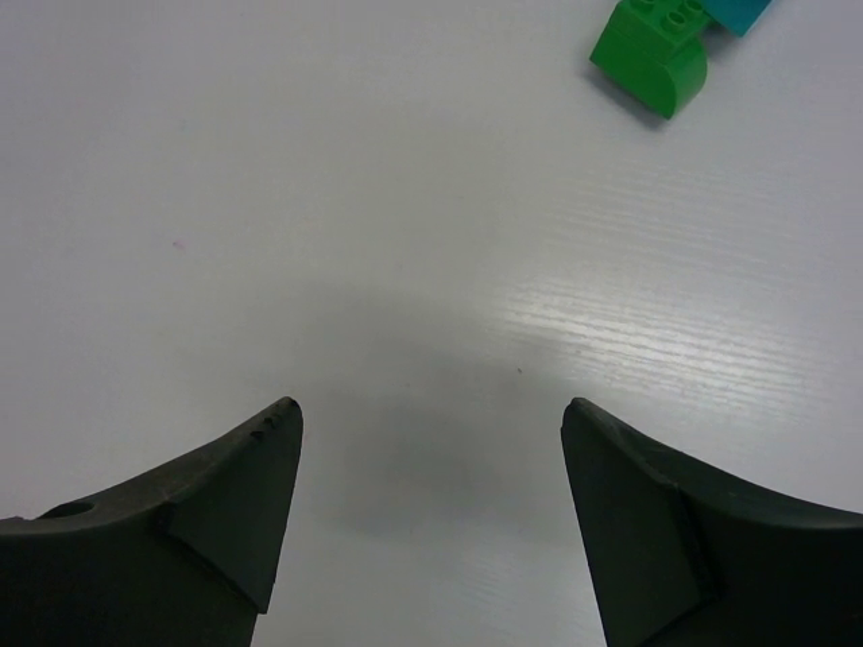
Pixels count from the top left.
Input: Robot, is the green lego at pixel <649, 50> under 300 mm from your finger tips? Return a boolean.
Output: true
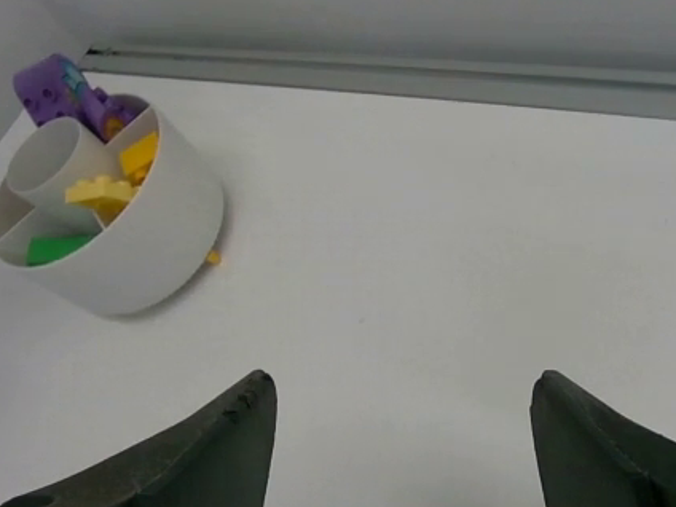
Input: Robot, is the green lego at pixel <43, 249> under 200 mm from your finger tips? Return a boolean.
Output: false
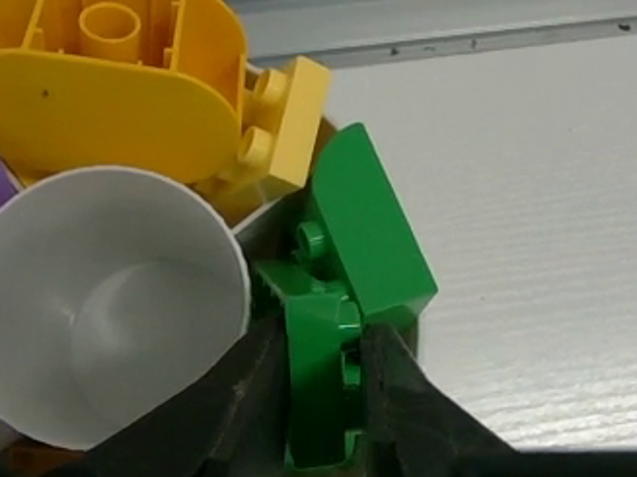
Input: Robot, is the yellow lego at pixel <96, 65> under 90 mm from your finger tips? Return a boolean.
Output: true
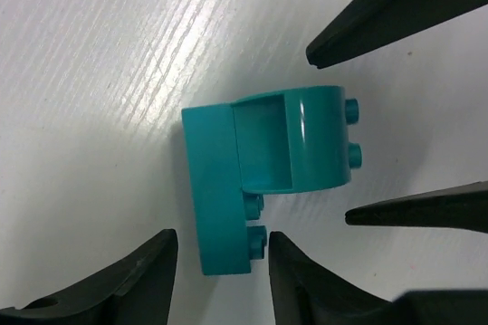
Input: Robot, is the teal lego at pixel <278, 141> under 30 mm from your finger tips? Return a boolean.
Output: false
